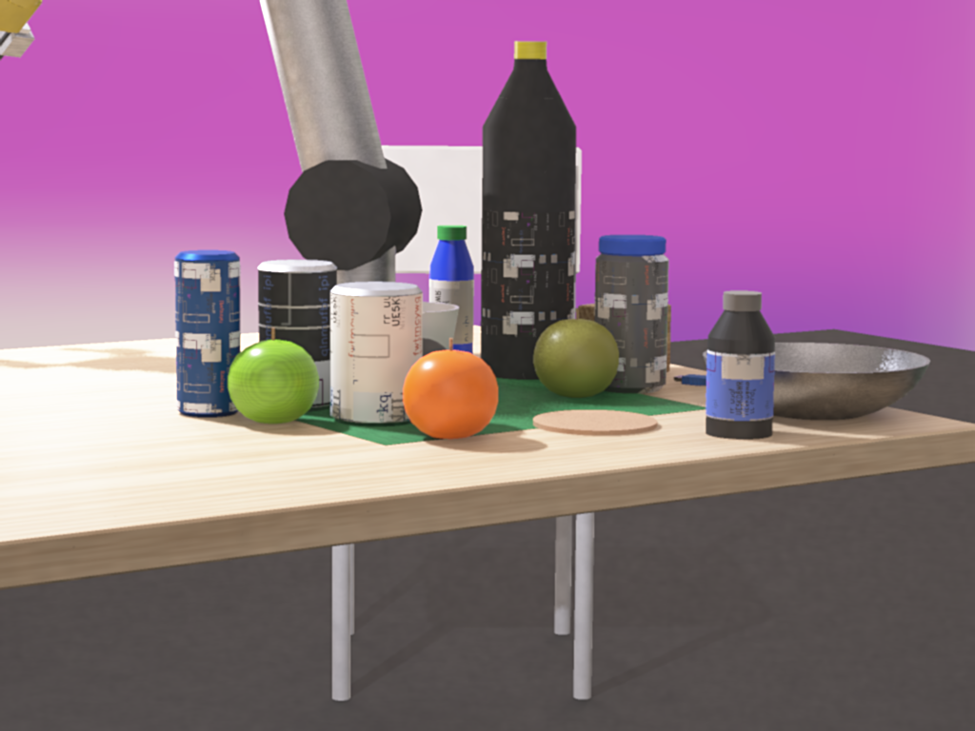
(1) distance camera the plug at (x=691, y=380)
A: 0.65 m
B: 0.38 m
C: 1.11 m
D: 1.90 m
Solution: D
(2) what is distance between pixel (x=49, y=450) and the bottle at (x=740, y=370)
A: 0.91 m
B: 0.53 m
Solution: B
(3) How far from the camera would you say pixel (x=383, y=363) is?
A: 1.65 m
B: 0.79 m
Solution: A
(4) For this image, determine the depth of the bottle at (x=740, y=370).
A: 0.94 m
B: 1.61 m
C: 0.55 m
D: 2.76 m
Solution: B
